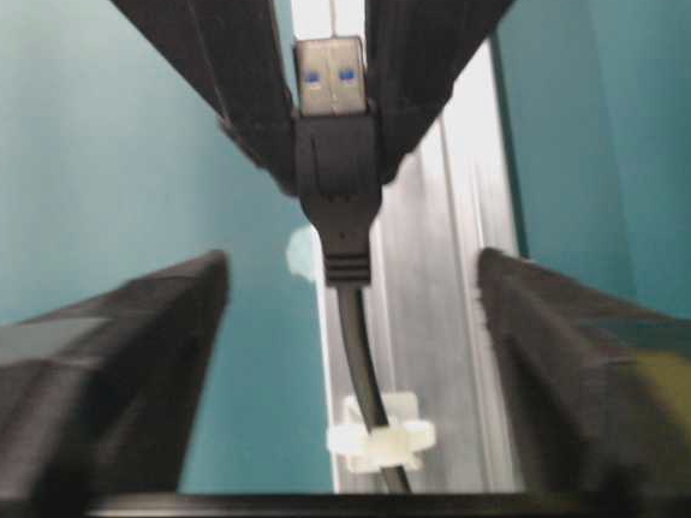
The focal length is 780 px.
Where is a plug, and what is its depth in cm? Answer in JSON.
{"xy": [333, 88], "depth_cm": 14.7}
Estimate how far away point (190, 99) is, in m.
0.264
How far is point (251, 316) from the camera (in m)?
0.249
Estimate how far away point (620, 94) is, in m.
0.269
